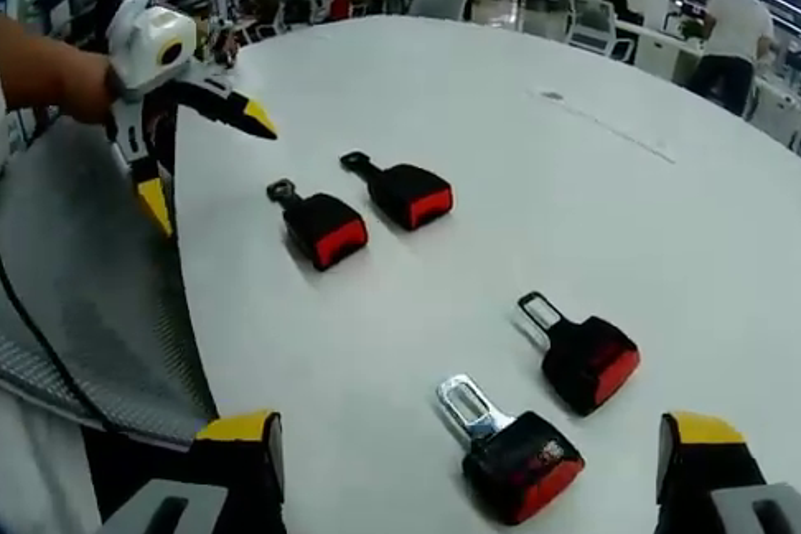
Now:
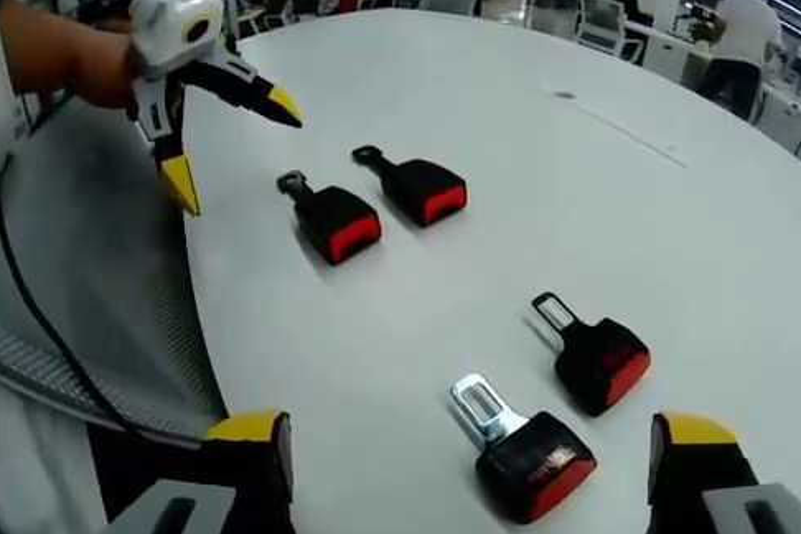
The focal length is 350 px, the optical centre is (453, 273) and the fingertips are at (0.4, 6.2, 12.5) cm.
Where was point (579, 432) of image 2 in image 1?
[566, 432]
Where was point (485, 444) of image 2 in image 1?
[471, 444]
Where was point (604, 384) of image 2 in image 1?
[591, 383]
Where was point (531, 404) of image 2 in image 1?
[517, 404]
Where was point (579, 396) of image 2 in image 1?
[567, 395]
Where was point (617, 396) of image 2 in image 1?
[606, 395]
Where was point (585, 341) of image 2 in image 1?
[572, 340]
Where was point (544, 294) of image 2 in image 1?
[531, 293]
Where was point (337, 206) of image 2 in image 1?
[323, 213]
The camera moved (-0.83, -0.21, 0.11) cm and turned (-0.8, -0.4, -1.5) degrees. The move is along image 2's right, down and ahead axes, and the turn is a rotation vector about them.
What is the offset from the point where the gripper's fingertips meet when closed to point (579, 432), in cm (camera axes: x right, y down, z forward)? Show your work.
In image 1: (566, 432)
Lens distortion: too large to triangulate
Estimated depth ≈ 18.5 cm
Right of the camera ≈ 7.6 cm
Down from the camera ≈ 9.6 cm
From the fingertips = (right, down, depth) − fingertips = (7.6, 9.6, 18.5) − (0.4, 6.2, 12.5) = (7.2, 3.4, 6.0) cm
Would the fingertips close on that exact spot? no
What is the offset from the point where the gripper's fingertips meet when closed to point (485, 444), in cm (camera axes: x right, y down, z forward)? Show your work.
In image 1: (471, 444)
Lens distortion: too large to triangulate
Estimated depth ≈ 18.0 cm
Right of the camera ≈ 1.8 cm
Down from the camera ≈ 9.6 cm
From the fingertips = (right, down, depth) − fingertips = (1.8, 9.6, 18.0) − (0.4, 6.2, 12.5) = (1.4, 3.4, 5.5) cm
Would the fingertips close on that exact spot? no
